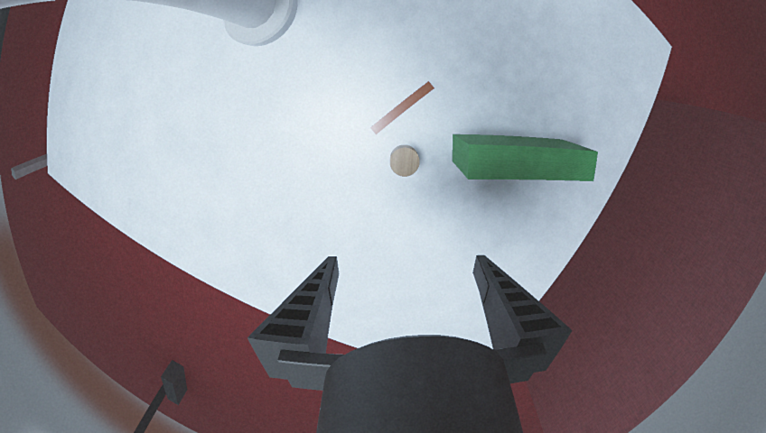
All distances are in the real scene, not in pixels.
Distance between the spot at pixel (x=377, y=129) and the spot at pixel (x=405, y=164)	5.1 cm
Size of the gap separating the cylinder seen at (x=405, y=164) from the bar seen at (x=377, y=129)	2.5 cm
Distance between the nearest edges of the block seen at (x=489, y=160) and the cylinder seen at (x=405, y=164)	4.0 cm
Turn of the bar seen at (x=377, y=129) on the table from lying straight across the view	40 deg
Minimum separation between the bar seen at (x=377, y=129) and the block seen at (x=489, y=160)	5.4 cm
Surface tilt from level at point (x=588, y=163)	0 deg
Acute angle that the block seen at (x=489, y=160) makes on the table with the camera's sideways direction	2 deg
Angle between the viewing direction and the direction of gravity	23 deg
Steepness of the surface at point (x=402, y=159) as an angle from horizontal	0 deg
